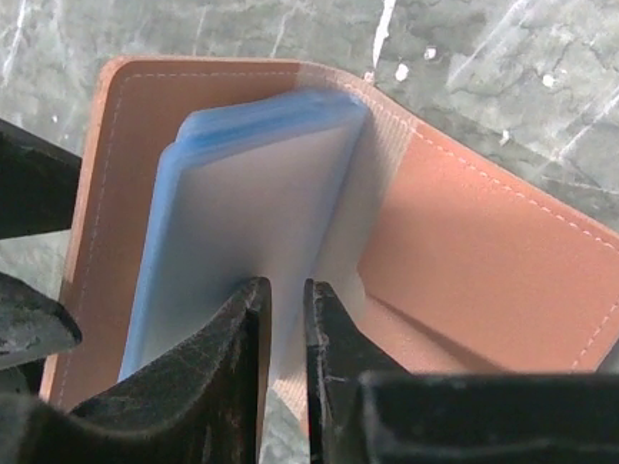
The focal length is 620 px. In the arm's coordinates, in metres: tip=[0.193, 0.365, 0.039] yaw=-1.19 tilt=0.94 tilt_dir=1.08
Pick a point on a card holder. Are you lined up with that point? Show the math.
Card holder: pixel (488, 283)
Going straight down, the gripper lands at: (362, 267)
Error right in the picture ≈ 0.037 m
Error up in the picture ≈ 0.004 m
Picture right, in the arm's axes = (cos(yaw), sin(yaw)) = (cos(-1.19), sin(-1.19)) = (0.372, -0.928)
Picture up, in the arm's axes = (-sin(yaw), cos(yaw)) = (0.928, 0.372)
Move = error right × picture right + error up × picture up = 0.037 × (0.372, -0.928) + 0.004 × (0.928, 0.372) = (0.017, -0.033) m
New position = tip + move = (0.193, 0.365) + (0.017, -0.033) = (0.210, 0.332) m
Distance to move = √(0.017² + (-0.033)²) = 0.037 m
Lined up (within 0.02 m)? 0.037 ≥ 0.02, so no
